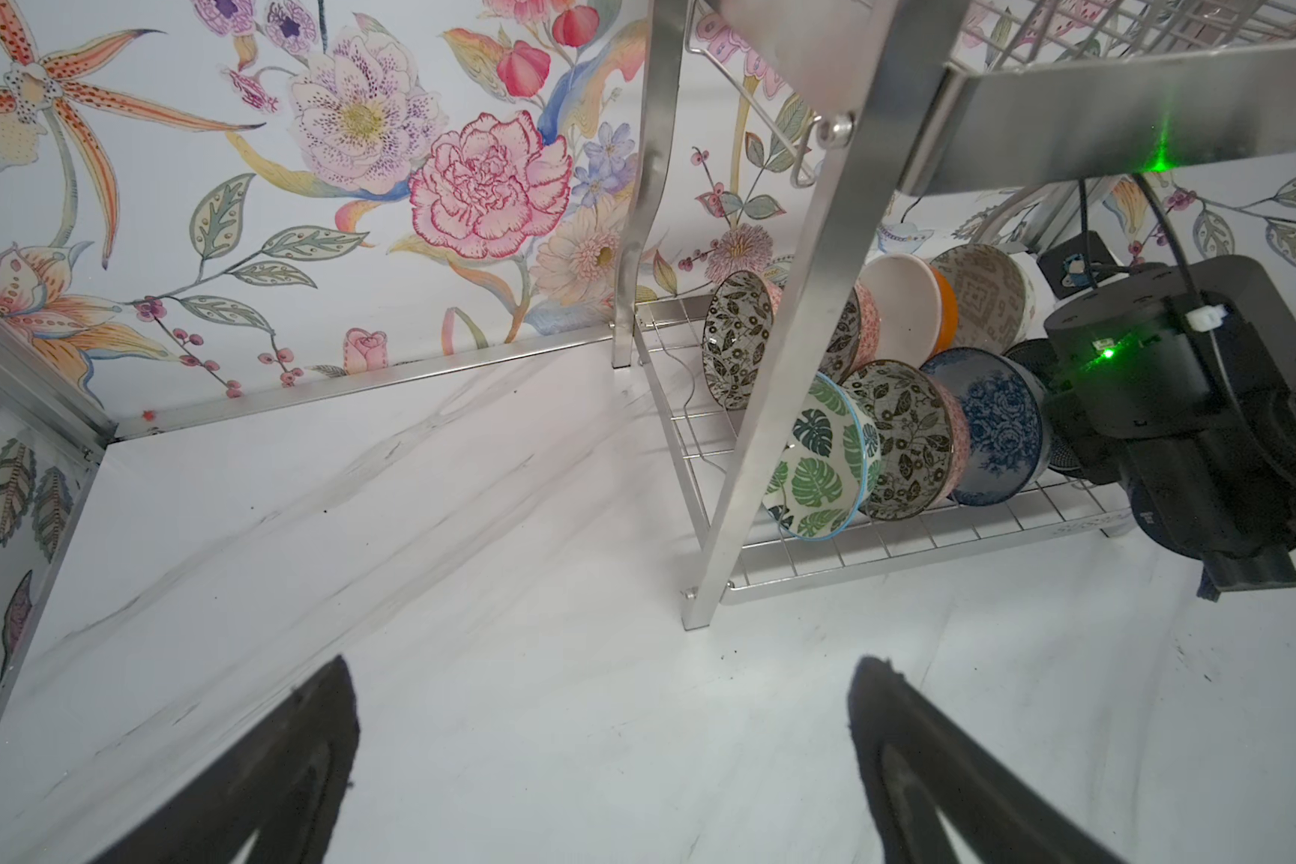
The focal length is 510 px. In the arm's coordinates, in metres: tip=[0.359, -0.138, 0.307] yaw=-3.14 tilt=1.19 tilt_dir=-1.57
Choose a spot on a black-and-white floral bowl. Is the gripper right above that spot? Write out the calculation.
Black-and-white floral bowl: pixel (902, 440)
Going straight down, the gripper lands at: (599, 817)
Offset right in the picture: about 0.223 m
Offset up in the picture: about 0.203 m
Picture right, in the arm's axes = (cos(yaw), sin(yaw)) = (cos(-3.14), sin(-3.14)) = (-1.000, -0.002)
Picture up, in the arm's axes = (-sin(yaw), cos(yaw)) = (0.002, -1.000)
Move = offset right * picture right + offset up * picture up = 0.223 * (-1.000, -0.002) + 0.203 * (0.002, -1.000) = (-0.223, -0.203) m
Target = tip + move = (0.359, -0.138) + (-0.223, -0.203) = (0.136, -0.341) m
Length of the move = sqrt((-0.223)^2 + (-0.203)^2) = 0.302 m
Lined up (within 0.02 m)? 0.302 >= 0.02, so no
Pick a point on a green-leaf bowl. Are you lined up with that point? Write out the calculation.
Green-leaf bowl: pixel (816, 470)
Going straight down, the gripper lands at: (599, 817)
Offset right in the picture: about 0.168 m
Offset up in the picture: about 0.198 m
Picture right, in the arm's axes = (cos(yaw), sin(yaw)) = (cos(-3.14), sin(-3.14)) = (-1.000, -0.002)
Picture up, in the arm's axes = (-sin(yaw), cos(yaw)) = (0.002, -1.000)
Move = offset right * picture right + offset up * picture up = 0.168 * (-1.000, -0.002) + 0.198 * (0.002, -1.000) = (-0.168, -0.198) m
Target = tip + move = (0.359, -0.138) + (-0.168, -0.198) = (0.191, -0.336) m
Length of the move = sqrt((-0.168)^2 + (-0.198)^2) = 0.260 m
Lined up (within 0.02 m)? 0.260 >= 0.02, so no
